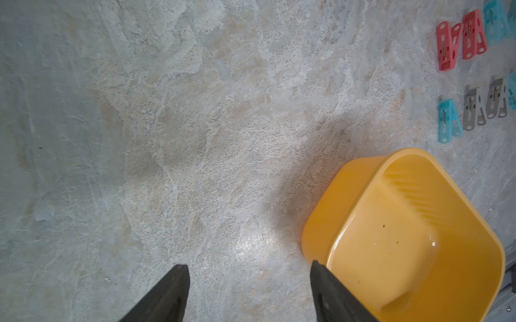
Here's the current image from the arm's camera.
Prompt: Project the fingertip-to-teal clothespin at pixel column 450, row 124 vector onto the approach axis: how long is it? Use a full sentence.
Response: In the gripper's forward direction, the gap from the tips to the teal clothespin at pixel column 450, row 124 measures 18.5 centimeters.

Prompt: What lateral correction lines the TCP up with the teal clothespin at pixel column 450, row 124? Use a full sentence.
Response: Lining my fingers up with the teal clothespin at pixel column 450, row 124 takes a sideways move of 27.5 centimeters right.

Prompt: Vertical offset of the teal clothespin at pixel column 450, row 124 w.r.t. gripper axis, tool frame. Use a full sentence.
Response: Looking through the wrist camera, the vertical separation between the gripper's forward line and the teal clothespin at pixel column 450, row 124 is 2.6 centimeters up.

